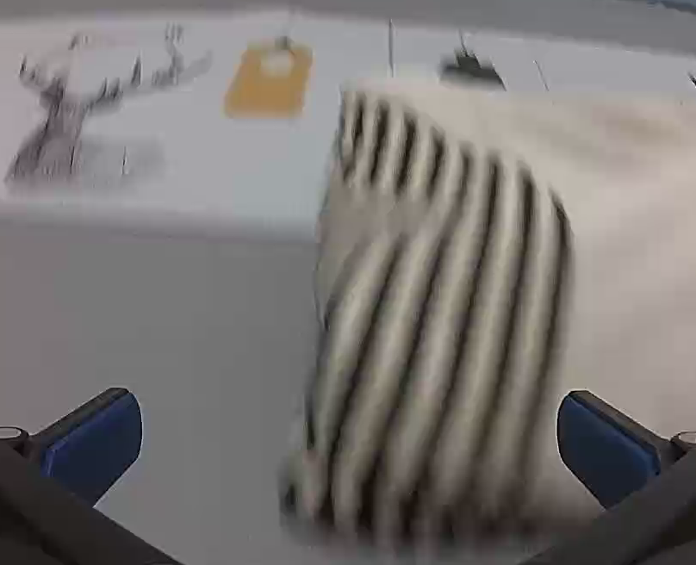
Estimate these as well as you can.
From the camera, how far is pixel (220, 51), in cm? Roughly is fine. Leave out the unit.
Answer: 55
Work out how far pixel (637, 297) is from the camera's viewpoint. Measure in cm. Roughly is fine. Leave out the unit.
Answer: 24
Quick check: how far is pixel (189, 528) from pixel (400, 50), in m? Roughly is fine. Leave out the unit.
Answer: 0.46
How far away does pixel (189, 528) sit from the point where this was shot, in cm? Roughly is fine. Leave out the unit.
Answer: 26
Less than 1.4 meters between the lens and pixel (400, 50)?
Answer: Yes.
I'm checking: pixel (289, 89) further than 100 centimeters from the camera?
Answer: No.
